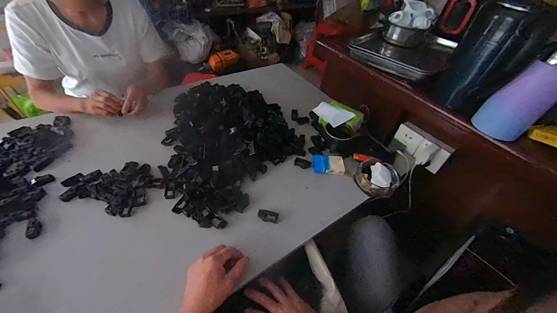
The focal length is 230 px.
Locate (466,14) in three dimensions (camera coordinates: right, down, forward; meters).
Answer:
(0.647, -0.491, 0.807)

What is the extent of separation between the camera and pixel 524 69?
0.478 meters

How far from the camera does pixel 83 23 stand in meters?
0.757

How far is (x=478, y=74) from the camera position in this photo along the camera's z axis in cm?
55.0

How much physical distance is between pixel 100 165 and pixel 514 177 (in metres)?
1.064

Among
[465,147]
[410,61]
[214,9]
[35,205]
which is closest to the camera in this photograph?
[35,205]

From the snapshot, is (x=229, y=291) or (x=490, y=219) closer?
(x=229, y=291)

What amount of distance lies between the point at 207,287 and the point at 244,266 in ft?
0.271

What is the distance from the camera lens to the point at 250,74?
1.180 metres

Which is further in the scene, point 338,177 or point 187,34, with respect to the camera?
point 187,34

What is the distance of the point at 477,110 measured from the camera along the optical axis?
60.2cm

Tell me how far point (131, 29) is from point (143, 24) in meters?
0.049

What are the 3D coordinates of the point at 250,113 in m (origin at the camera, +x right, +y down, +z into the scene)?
(-0.084, -0.132, 0.714)

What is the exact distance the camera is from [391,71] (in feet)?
2.295

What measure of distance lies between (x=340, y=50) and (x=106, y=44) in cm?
80.7

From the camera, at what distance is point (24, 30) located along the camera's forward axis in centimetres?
69.5

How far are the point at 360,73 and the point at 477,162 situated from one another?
42.6cm

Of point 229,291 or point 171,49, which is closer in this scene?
point 229,291

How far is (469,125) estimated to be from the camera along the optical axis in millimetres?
579

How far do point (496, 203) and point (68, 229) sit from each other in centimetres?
108.3

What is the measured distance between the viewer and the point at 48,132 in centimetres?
66.8

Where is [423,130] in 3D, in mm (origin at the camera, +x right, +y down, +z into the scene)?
(461, -83, 746)

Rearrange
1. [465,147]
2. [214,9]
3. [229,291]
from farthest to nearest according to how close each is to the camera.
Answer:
[214,9], [465,147], [229,291]
